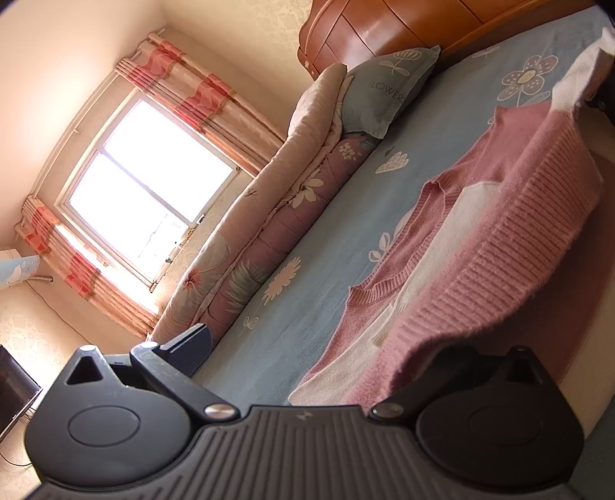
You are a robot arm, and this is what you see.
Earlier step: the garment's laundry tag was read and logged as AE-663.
Estimate depth: the spot at column 449, row 247. (Unit: m) Roughly is fine. Leave out the unit.
0.26
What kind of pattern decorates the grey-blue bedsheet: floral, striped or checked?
Floral
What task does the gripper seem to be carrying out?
It seems to be handling or folding a garment on the bed.
0.2m: is the spot at column 498, row 133 farther than that from the camera?
Yep
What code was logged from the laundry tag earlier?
The laundry tag was logged as AE-663.
Identify whichever of the blue floral bed at column 308, row 307 and the spot at column 250, row 138 lies farther from the camera.
spot at column 250, row 138
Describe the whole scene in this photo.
A black gripper reaches over a bed in a tilted view of a bedroom, with a pink and cream garment lying on the bedding. A pillow and a brown headboard are at the far end. A bright window with red and beige curtains is on the left.
Roughly how far is the spot at column 498, row 133 from the blue floral bed at column 308, row 307 in the actual scene (m)? Roughly is fine. Leave out the unit.
0.41
